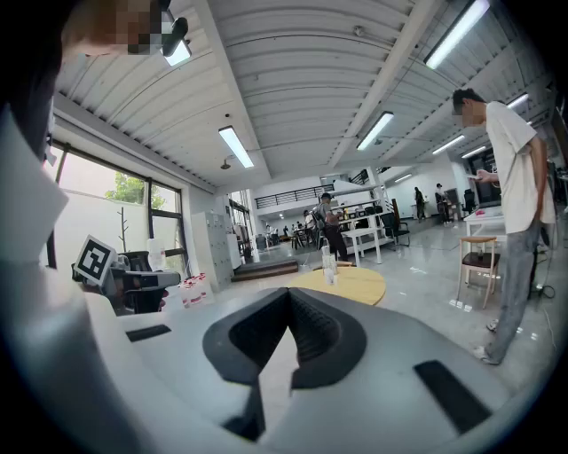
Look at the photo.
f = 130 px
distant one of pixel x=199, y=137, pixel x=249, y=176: Pixel x=249, y=176.
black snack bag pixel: Not in this picture.
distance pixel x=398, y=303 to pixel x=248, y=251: 14.2 ft.
